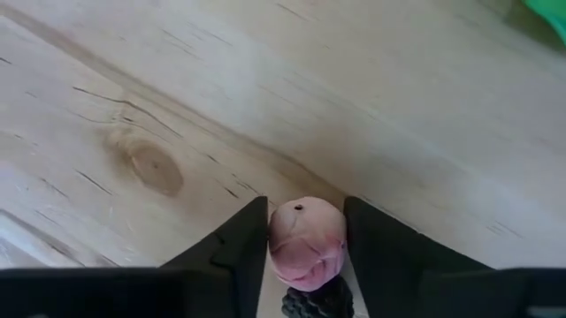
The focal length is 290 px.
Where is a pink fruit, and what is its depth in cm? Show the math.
Pixel: (307, 223)
Edge pixels: (307, 197), (307, 291)
Span in pixels = 291 - 197 = 94 px
Real span ~ 3.2 cm
Depth = focal length * real span / span in pixels = 290 * 3.2 / 94 = 9.9 cm
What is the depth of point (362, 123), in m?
0.106
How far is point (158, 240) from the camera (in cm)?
11.6
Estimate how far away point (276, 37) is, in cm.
10.5
